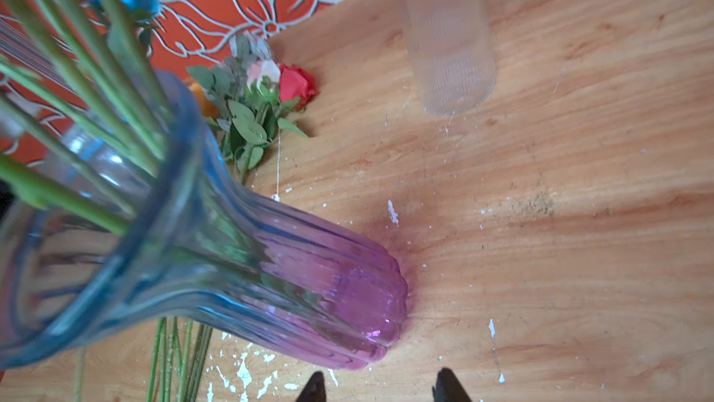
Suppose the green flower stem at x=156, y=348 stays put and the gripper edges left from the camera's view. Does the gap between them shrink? Yes.
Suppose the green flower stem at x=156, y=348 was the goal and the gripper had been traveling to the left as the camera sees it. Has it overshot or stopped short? Stopped short.
